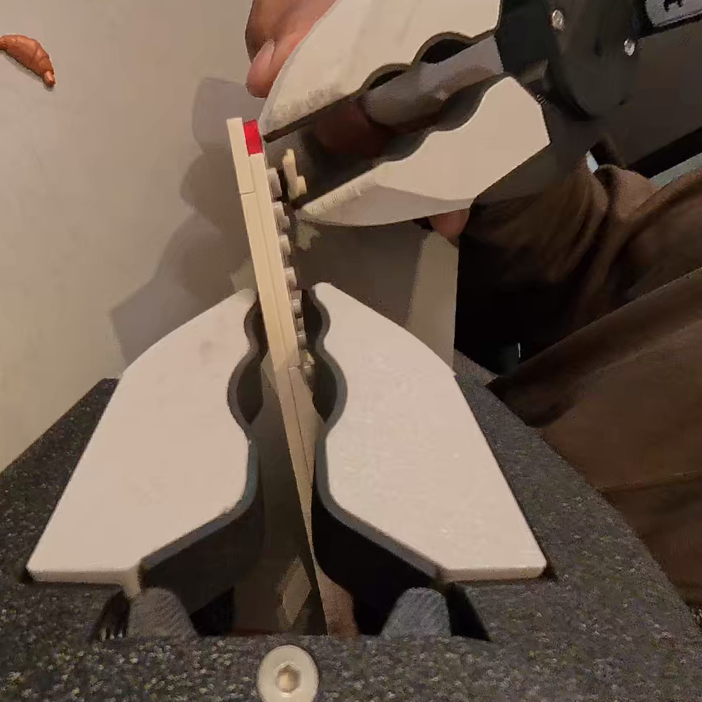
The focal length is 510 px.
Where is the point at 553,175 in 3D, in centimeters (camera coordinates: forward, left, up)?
(17.9, -6.6, 6.0)

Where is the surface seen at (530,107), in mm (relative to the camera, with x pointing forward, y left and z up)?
(168, -55, 78)

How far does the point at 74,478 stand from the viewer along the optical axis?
0.071m

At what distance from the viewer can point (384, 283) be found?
0.876 ft

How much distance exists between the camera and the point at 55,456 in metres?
0.074

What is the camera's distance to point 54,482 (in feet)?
0.231

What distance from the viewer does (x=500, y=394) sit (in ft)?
1.200

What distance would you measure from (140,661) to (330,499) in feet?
0.101

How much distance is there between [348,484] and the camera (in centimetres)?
7.6

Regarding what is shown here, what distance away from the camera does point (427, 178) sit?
14.5 centimetres

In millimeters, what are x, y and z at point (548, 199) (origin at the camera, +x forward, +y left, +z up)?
(349, -126, 100)

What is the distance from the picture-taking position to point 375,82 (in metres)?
0.133

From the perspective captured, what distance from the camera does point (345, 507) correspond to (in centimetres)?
7.2
